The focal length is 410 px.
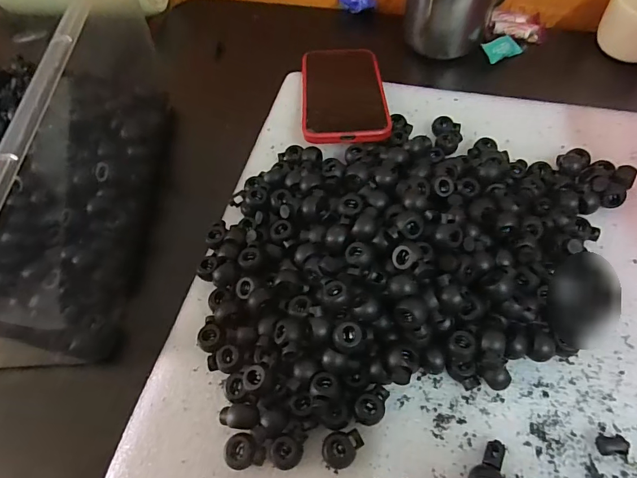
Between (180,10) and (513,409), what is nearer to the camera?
(513,409)

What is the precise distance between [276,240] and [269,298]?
4.2cm

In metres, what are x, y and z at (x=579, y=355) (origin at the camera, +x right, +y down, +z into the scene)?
(0.157, 0.070, 0.240)

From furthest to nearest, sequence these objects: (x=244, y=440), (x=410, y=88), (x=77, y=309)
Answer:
(x=410, y=88) → (x=77, y=309) → (x=244, y=440)

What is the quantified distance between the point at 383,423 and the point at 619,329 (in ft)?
0.517

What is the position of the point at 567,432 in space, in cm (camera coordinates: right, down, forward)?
(13.8, 10.7, 22.0)

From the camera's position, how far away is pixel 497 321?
0.239m

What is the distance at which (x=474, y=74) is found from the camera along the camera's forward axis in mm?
414

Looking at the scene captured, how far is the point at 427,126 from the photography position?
340 mm

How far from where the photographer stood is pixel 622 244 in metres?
0.273

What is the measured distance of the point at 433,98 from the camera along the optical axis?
0.357 m

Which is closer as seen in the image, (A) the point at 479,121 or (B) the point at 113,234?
(B) the point at 113,234

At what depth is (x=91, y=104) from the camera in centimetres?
35.5

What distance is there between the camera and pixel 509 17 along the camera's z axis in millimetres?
403

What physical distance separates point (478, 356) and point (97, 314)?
24.5 cm

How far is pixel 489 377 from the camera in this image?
22.8 cm

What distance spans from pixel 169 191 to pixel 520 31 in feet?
1.208

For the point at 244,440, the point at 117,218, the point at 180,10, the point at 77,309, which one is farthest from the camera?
the point at 180,10

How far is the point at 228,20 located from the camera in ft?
1.515

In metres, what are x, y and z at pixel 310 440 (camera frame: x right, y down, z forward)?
(-0.004, 0.114, 0.230)

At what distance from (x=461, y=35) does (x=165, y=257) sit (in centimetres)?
33.1

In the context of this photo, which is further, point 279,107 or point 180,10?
point 180,10

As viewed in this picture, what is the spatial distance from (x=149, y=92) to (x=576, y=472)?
41.0 centimetres
